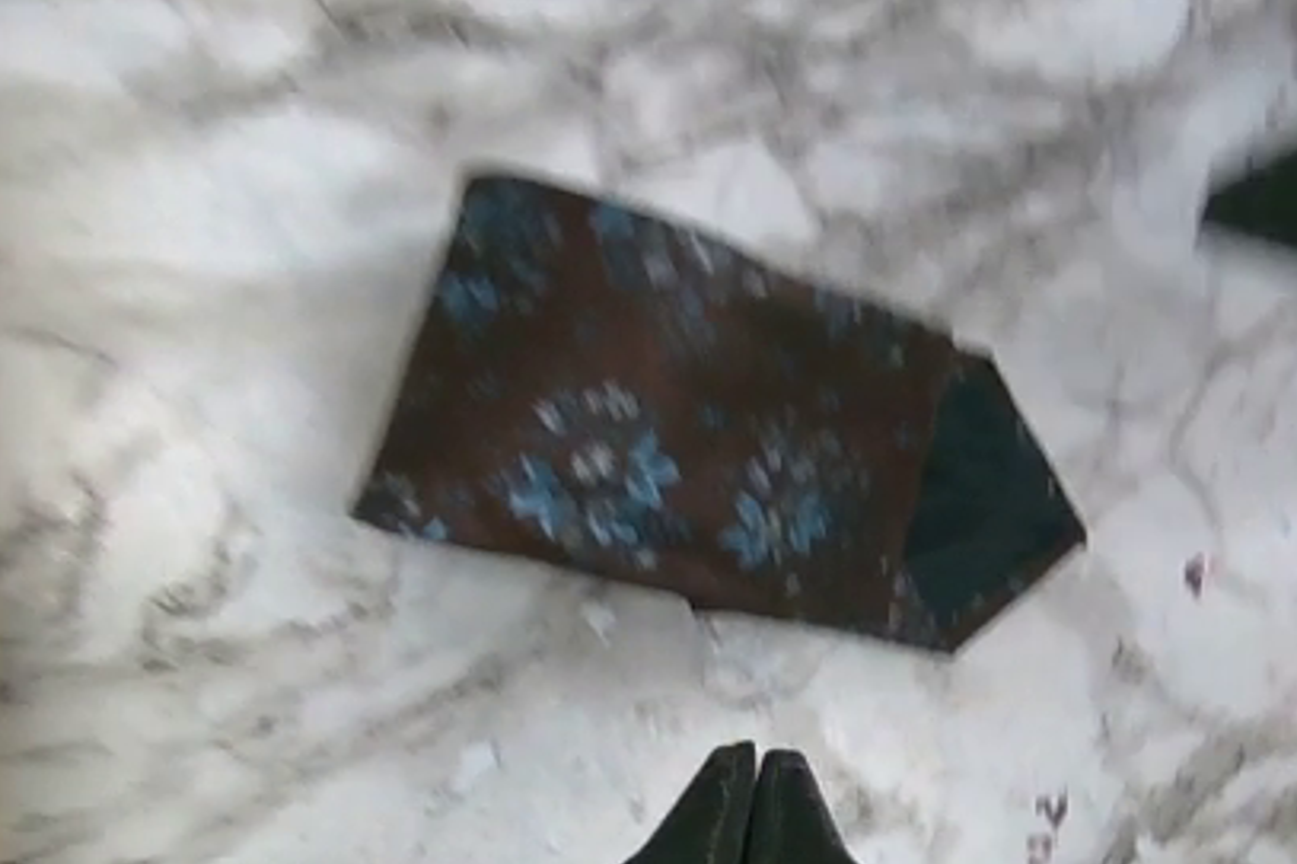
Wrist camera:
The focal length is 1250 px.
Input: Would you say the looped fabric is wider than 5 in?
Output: no
